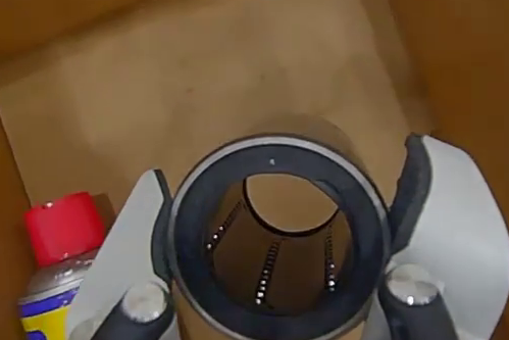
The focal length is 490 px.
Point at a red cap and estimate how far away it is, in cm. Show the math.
Position in the image: (64, 229)
Opposite edges: (30, 239), (99, 215)
Size in pixels = √((99 - 30)² + (239 - 215)²) = 73 px
True size ≈ 3.2 cm
Depth = focal length × true size / size in pixels = 490 × 3.2 / 73 = 21.5 cm
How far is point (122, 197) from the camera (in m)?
0.259
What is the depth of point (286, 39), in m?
0.243
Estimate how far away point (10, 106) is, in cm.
25.8
